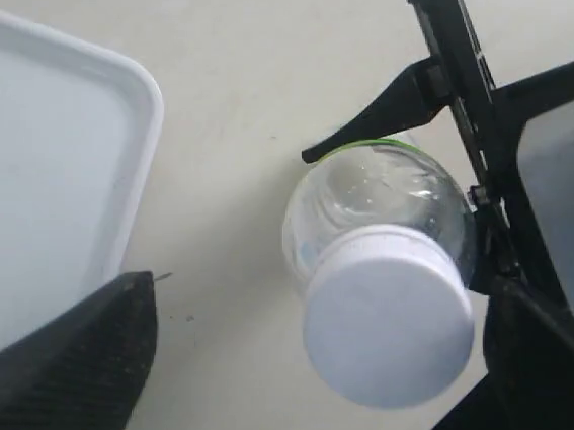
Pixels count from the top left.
On screen, must the white bottle cap at [390, 323] move down or up to reach the white tray at [82, 107]? -> up
What direction should the gripper shift laterally to get farther from the white bottle cap at [390, 323]? -> left
Without moving the gripper, would the white tray at [82, 107] need to be moved left to get in line with it? -> No.
Relative to the white tray at [82, 107], is the white bottle cap at [390, 323] farther from or closer to the camera? -> closer
